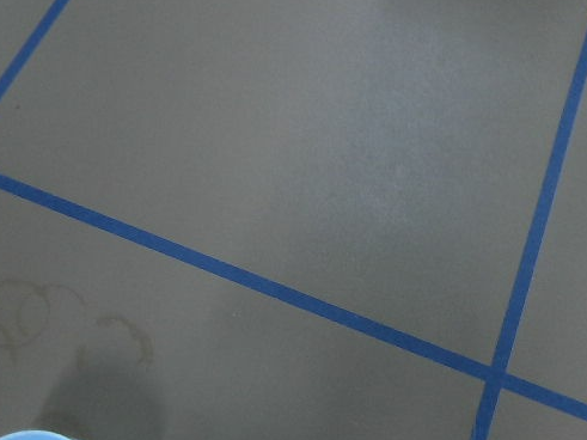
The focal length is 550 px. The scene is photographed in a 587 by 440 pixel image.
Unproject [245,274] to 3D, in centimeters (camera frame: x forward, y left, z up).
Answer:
(36.4, 3.2, -3.6)

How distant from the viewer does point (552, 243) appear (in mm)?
379

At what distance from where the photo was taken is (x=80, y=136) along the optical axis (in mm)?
393

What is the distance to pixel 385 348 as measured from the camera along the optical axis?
13.84 inches

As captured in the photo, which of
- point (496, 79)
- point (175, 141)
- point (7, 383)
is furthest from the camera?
point (496, 79)

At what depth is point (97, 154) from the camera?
0.389 metres

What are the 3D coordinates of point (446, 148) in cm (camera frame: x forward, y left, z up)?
(39.9, -11.0, 5.1)

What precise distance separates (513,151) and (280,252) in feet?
0.607

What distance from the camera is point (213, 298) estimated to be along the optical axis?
358mm

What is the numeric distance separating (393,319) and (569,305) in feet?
0.387

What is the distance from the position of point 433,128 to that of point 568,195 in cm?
10.5

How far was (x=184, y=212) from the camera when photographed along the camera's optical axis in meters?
0.377

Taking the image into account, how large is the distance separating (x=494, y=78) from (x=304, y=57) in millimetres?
145

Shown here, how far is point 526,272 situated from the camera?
1.219ft

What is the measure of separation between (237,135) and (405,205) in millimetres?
129

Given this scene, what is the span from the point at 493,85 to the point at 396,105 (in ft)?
0.252

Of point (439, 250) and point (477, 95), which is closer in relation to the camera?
point (439, 250)

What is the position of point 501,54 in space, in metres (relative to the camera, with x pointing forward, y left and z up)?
(0.428, -0.160, 0.127)

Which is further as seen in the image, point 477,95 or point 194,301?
point 477,95

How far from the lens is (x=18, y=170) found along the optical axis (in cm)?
38.3

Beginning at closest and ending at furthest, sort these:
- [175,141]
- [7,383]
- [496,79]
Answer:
[7,383] → [175,141] → [496,79]

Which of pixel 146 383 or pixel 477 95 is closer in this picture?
pixel 146 383

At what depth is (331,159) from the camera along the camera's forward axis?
15.50 inches
